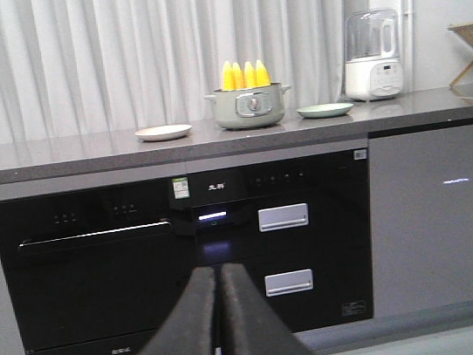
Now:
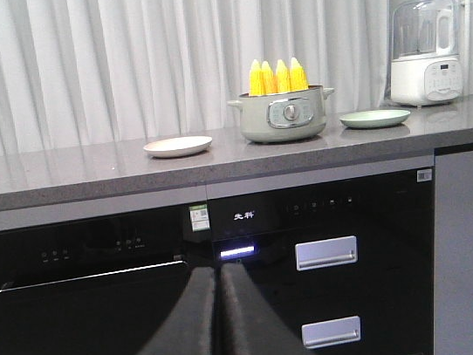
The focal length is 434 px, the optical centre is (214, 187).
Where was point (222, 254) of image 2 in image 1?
[200, 218]
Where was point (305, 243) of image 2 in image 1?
[266, 209]
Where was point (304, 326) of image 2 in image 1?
[266, 277]
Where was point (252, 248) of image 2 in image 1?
[224, 213]
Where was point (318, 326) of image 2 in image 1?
[278, 277]
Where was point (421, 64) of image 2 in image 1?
[368, 65]
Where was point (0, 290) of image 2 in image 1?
[21, 245]
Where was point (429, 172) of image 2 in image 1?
[364, 152]
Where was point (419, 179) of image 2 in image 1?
[356, 157]
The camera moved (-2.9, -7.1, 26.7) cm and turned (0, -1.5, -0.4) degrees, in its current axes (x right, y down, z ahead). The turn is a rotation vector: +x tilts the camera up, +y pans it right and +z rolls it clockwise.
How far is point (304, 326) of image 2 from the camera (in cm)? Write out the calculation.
In image 1: (266, 277)
Lens distortion: small
Without the rotation = (266, 277) rotated by (0, 1.5, 0.4) degrees = (277, 278)
Parallax in y = 278 - 326 = -48 px
Pixels from centre = 278 - 187 = 91 px
Depth = (focal length · move down - pixels from centre · move ahead) / parallax = (434 · (-7.1) - 91 · 26.7) / (-48) = (-3081.4 - 2429.7) / (-48) = -5511.1 / (-48) = 114.8 cm
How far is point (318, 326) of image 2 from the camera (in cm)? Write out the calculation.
In image 1: (278, 277)
Lens distortion: small
Without the rotation = (278, 277) rotated by (0, 1.5, 0.4) degrees = (289, 278)
Parallax in y = 278 - 326 = -48 px
Pixels from centre = 278 - 187 = 91 px
Depth = (focal length · move down - pixels from centre · move ahead) / parallax = (434 · (-7.1) - 91 · 26.7) / (-48) = (-3081.4 - 2429.7) / (-48) = -5511.1 / (-48) = 114.8 cm
